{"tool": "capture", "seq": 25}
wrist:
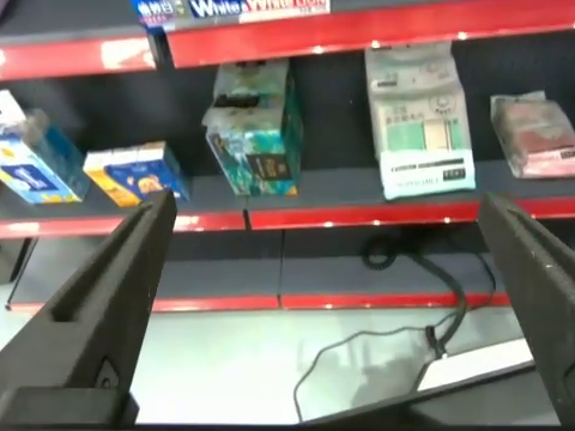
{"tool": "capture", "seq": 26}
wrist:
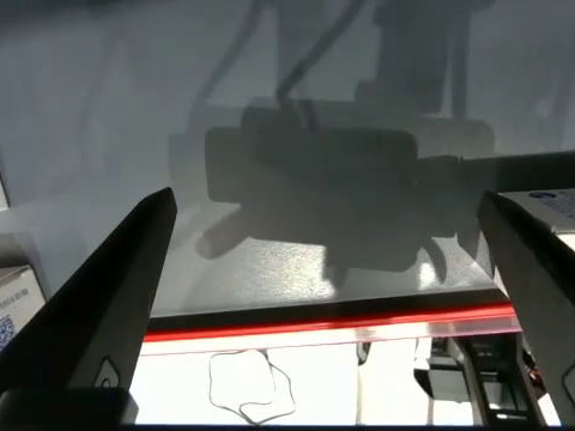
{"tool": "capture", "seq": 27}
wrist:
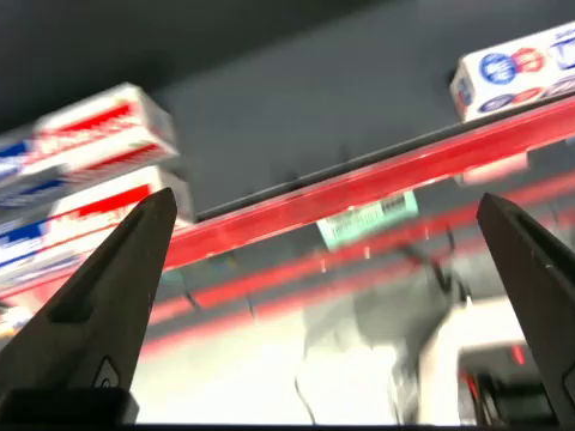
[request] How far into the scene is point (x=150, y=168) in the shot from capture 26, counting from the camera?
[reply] 18.1 cm
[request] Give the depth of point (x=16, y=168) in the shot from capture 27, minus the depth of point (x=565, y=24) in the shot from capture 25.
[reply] -8.4 cm
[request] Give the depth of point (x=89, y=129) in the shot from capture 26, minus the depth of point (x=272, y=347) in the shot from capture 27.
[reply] -100.1 cm
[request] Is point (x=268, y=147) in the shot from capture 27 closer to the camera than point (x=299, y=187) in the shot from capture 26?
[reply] no
